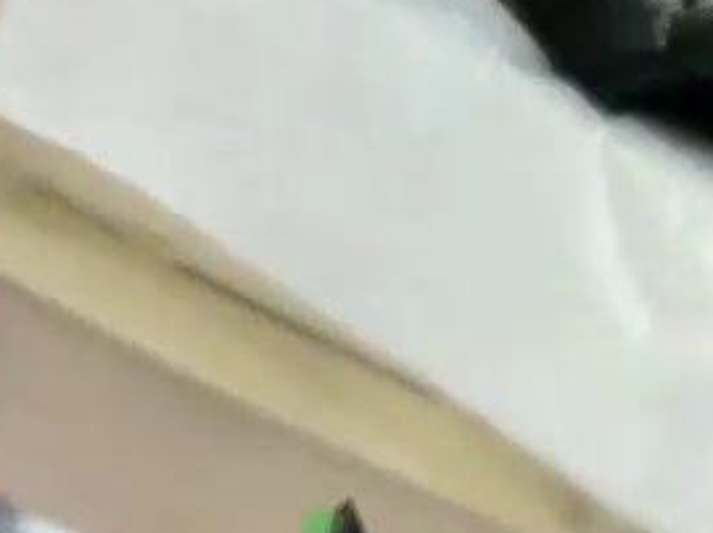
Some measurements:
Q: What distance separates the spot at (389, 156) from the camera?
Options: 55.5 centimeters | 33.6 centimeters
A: 33.6 centimeters
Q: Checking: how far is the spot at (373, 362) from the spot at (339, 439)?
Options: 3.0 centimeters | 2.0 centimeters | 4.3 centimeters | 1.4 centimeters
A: 4.3 centimeters
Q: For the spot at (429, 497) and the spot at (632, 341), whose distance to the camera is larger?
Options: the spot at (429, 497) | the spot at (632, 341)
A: the spot at (429, 497)
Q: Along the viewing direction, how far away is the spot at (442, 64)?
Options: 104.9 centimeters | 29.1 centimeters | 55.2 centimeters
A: 29.1 centimeters
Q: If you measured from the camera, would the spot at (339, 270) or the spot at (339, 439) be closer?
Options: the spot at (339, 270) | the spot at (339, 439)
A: the spot at (339, 270)
